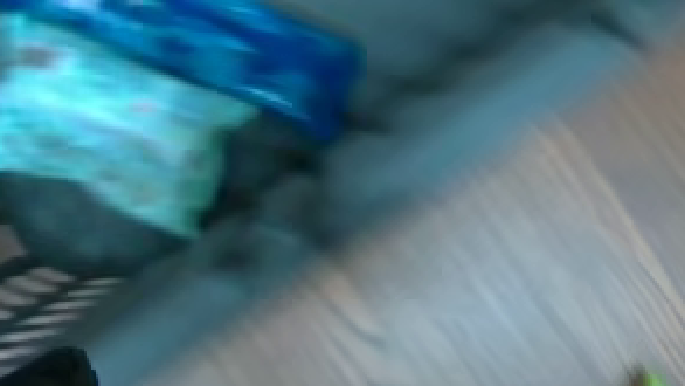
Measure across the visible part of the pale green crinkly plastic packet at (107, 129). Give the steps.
Real size ≈ 7.3 cm
Opposite edges: (90, 192), (128, 59)
Size in the image = √((128 − 90)² + (192 − 59)²) = 138 px
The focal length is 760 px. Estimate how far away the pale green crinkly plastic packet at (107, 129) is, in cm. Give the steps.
Depth = focal length × real size / size in the image = 760 × 7.3 / 138 = 40.2 cm
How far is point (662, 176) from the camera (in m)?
0.473
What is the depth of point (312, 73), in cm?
41.8
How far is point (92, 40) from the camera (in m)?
0.410
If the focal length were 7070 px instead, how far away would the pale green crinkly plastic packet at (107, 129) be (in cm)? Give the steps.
Depth = focal length × real size / size in the image = 7070 × 7.3 / 138 = 374.0 cm
